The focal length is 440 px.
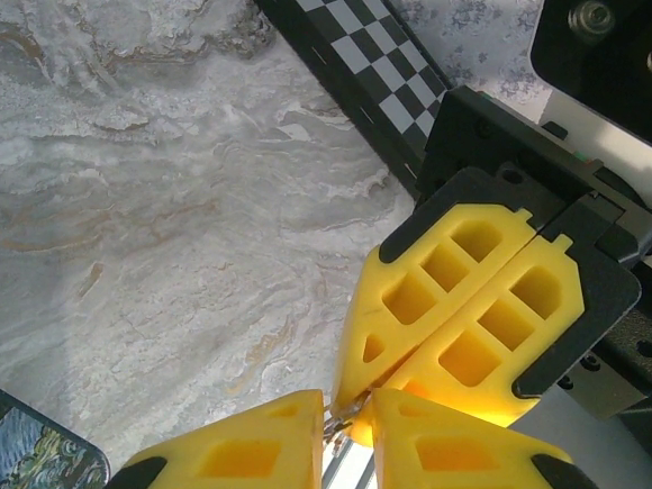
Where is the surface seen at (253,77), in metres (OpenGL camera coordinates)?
(-0.070, 0.162, -0.428)

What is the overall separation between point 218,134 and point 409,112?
230mm

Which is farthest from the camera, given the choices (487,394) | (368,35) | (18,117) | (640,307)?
(368,35)

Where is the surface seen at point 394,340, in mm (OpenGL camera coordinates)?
(16, -22, -100)

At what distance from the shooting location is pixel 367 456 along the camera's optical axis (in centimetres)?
34.5

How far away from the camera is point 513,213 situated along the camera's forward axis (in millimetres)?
111

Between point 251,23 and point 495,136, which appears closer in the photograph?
point 495,136

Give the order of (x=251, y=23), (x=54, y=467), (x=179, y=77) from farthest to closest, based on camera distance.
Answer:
(x=251, y=23) > (x=179, y=77) > (x=54, y=467)

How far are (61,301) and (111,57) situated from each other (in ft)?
0.640

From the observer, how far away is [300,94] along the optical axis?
18.12 inches

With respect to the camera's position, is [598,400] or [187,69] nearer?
[598,400]

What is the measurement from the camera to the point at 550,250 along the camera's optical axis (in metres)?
0.105

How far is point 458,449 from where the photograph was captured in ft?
0.229

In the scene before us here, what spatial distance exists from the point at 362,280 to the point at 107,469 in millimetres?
148

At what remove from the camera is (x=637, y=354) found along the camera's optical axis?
126 mm

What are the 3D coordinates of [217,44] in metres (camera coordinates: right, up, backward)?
(-0.102, 0.188, -0.416)

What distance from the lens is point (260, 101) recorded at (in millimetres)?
421

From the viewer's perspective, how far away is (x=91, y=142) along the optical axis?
12.12 inches

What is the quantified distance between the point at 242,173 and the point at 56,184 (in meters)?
0.138

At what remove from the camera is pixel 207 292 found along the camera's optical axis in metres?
0.317

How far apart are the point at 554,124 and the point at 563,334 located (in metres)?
0.074

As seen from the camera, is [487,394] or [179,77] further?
[179,77]

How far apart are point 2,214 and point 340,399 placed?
0.836 feet
